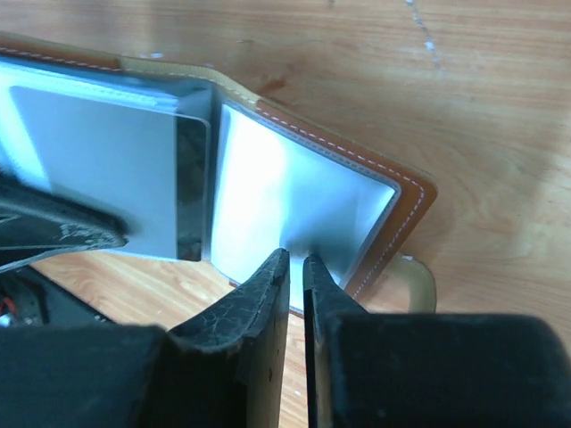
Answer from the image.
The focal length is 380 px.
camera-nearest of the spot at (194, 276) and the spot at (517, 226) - The spot at (517, 226)
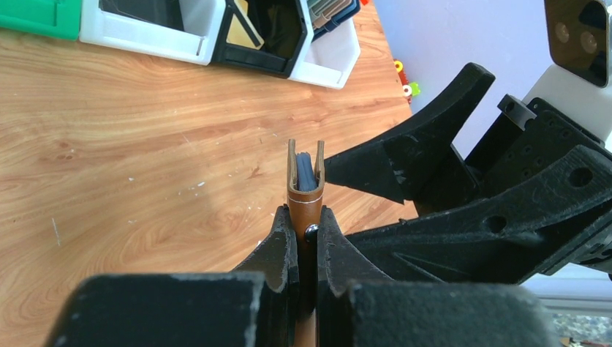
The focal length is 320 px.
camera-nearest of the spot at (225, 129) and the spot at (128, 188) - The spot at (128, 188)
